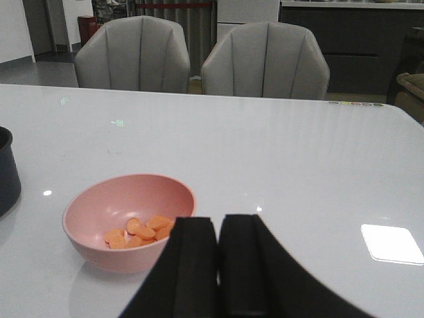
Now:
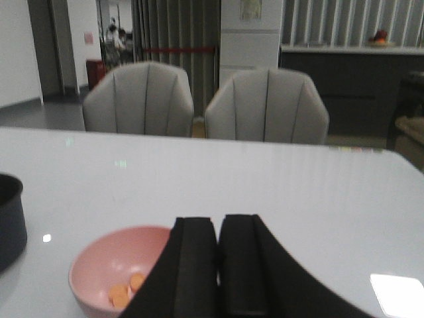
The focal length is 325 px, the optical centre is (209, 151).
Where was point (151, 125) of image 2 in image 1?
[146, 81]
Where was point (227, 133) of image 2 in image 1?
[225, 89]
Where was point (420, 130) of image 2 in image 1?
[421, 86]
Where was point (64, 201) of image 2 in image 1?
[58, 153]
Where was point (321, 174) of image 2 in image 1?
[319, 127]
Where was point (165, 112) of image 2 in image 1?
[161, 69]
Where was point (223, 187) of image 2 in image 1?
[220, 140]
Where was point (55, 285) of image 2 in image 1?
[51, 231]
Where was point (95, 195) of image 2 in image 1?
[89, 147]
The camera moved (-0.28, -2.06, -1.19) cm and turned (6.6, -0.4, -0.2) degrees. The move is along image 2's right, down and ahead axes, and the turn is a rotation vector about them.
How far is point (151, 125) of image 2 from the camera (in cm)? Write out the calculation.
Match in image 1: (146, 81)
Lens distortion: small
Corrected for the turn = (146, 81) rotated by (-6.6, 0.4, 0.2) degrees = (150, 119)
Disparity in y = 119 - 125 = -6 px, too small to triangulate
Depth ≈ 147.9 cm
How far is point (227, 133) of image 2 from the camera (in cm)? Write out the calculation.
Match in image 1: (225, 89)
Lens distortion: small
Corrected for the turn = (225, 89) rotated by (-6.6, 0.4, 0.2) degrees = (227, 127)
Disparity in y = 127 - 133 = -6 px, too small to triangulate
Depth ≈ 134.6 cm
